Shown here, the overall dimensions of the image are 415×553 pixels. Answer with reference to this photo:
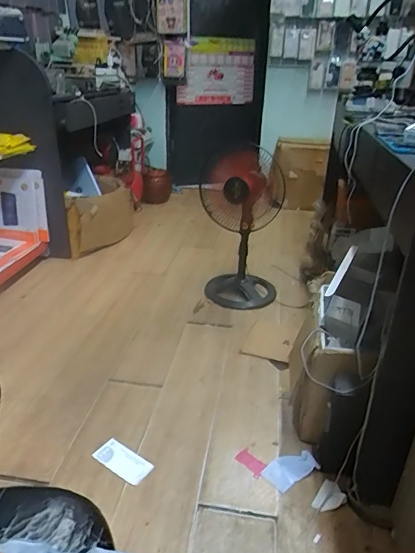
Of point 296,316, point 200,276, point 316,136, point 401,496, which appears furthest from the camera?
point 316,136

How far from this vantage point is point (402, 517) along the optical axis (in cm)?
97.2

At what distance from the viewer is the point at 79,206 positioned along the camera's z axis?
2152mm

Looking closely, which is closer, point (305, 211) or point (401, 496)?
point (401, 496)

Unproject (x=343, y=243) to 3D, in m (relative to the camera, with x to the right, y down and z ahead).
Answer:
(0.515, -0.125, 1.603)

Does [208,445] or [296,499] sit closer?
[296,499]

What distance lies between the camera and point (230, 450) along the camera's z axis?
115.6 centimetres

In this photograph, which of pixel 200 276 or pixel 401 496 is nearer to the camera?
pixel 401 496

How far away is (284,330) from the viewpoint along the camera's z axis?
66.43 inches

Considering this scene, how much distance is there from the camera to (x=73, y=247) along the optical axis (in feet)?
7.235

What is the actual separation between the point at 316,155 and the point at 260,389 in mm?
1771

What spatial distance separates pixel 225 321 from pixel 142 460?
0.727 metres

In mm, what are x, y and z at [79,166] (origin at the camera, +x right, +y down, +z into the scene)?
(-757, -650, 2506)

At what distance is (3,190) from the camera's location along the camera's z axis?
2074 mm

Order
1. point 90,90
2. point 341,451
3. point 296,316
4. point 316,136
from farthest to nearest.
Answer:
point 316,136 > point 90,90 > point 296,316 > point 341,451

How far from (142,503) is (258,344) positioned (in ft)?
2.519

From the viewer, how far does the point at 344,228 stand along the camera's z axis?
70.03 inches

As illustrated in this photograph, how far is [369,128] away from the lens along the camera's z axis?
1.223 metres

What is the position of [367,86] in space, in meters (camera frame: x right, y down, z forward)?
(0.704, -0.833, 1.863)

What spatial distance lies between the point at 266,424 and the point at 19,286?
1.477 meters

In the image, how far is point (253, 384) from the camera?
56.62 inches

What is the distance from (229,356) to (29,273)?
120.2 cm

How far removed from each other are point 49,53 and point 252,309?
1935 mm
